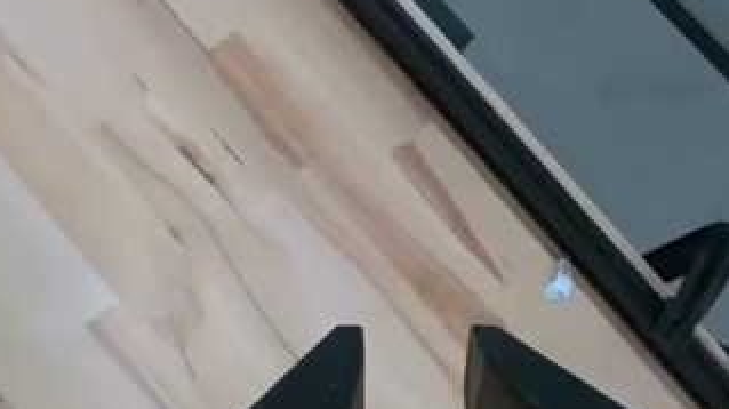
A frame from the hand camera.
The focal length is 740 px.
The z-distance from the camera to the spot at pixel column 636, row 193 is 1658 mm.
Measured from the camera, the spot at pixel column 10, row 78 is 402 mm away.
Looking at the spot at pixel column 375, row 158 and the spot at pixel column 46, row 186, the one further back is the spot at pixel column 375, row 158.
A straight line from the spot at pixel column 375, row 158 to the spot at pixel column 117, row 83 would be 155 mm long.
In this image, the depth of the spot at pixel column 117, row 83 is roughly 420 mm.
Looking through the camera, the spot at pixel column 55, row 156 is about 393 mm away.
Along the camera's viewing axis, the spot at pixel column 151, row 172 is 406 mm out.
